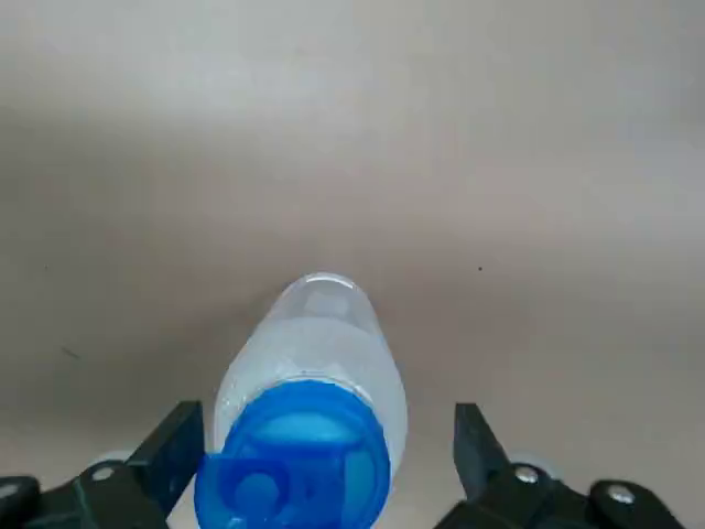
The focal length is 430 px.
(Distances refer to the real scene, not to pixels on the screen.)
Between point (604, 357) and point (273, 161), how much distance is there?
1.150 ft

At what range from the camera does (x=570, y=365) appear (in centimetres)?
39.4

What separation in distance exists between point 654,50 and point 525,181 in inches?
5.88

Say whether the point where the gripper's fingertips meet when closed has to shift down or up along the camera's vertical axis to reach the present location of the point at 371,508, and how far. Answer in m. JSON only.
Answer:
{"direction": "down", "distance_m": 0.018}

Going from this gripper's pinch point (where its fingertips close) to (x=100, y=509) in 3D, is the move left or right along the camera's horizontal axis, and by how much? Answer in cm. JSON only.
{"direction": "left", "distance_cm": 4.0}

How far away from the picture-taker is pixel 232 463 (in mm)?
125

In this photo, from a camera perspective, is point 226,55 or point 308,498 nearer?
point 308,498

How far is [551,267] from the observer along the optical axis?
15.09 inches

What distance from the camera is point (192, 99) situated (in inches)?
14.71

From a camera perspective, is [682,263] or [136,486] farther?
[682,263]

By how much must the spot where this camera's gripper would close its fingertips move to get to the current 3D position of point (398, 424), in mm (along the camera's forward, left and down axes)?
(15, -26, 11)

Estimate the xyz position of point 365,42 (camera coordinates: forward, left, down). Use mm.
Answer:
(363, -9, -195)

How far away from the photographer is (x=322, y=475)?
0.396 feet

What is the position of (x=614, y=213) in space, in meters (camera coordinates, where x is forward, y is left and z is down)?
(0.376, -0.230, -0.051)

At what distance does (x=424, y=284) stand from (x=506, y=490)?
0.30 m

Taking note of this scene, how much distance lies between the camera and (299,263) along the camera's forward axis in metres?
0.39

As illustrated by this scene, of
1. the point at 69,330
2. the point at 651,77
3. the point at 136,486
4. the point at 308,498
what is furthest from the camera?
the point at 69,330

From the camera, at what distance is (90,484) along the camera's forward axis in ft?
0.30

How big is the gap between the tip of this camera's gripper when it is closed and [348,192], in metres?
0.25

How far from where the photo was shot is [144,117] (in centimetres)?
37.6

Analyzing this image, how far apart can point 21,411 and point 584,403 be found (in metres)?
0.54

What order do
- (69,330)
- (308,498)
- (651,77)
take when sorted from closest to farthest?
1. (308,498)
2. (651,77)
3. (69,330)

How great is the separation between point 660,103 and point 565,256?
151 millimetres

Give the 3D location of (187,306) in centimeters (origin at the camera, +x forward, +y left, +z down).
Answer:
(39.8, 15.5, 3.4)

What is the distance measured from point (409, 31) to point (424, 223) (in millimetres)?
163

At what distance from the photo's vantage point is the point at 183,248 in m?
0.39
